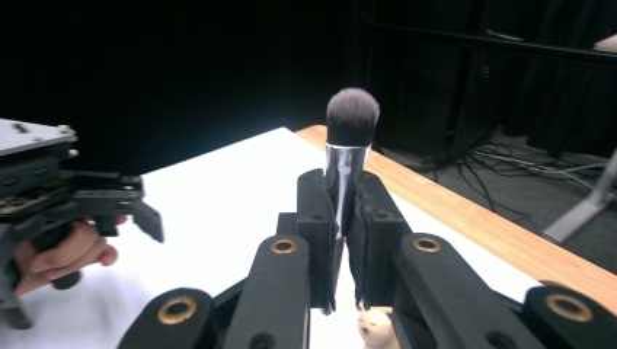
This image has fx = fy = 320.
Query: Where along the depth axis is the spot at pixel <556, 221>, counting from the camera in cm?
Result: 135.4 cm
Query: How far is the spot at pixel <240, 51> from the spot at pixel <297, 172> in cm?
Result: 84.8 cm
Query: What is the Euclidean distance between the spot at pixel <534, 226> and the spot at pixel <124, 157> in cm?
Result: 169.3 cm
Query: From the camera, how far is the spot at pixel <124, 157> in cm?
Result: 110.9 cm
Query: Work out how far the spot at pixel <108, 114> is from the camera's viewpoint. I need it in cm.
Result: 101.9 cm
